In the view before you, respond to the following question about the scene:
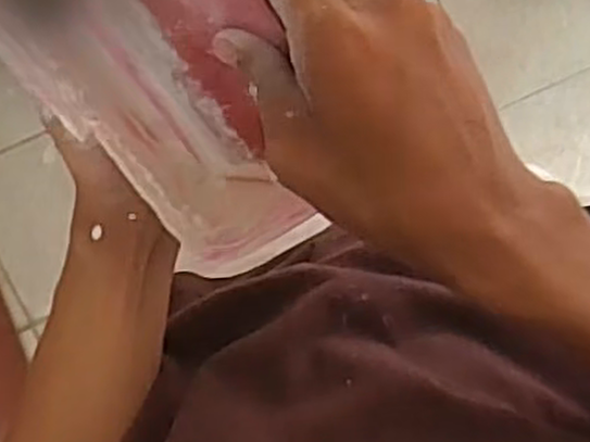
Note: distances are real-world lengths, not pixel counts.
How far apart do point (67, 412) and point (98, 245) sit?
0.075 meters

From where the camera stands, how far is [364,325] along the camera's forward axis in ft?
1.262

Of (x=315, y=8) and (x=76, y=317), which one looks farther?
(x=76, y=317)

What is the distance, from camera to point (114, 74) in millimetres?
394

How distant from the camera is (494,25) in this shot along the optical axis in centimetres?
141.9

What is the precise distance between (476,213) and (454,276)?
0.023m

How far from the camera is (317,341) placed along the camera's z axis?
1.266 ft

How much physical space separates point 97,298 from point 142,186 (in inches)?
3.37

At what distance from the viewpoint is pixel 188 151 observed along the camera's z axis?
41.6 cm

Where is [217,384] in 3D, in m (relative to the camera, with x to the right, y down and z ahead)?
(-0.032, 0.072, 0.387)

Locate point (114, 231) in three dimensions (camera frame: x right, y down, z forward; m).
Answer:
(-0.084, 0.004, 0.412)

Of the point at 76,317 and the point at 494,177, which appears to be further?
the point at 76,317

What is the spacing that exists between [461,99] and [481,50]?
121.5 centimetres

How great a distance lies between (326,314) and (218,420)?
67mm

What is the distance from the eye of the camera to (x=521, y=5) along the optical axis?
4.619 ft

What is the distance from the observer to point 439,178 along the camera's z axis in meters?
0.273

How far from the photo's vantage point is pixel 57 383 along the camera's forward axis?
40.6cm

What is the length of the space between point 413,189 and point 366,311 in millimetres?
126

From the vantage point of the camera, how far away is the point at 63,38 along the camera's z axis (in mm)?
382

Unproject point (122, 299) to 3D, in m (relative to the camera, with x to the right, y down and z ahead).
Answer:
(-0.080, 0.036, 0.414)
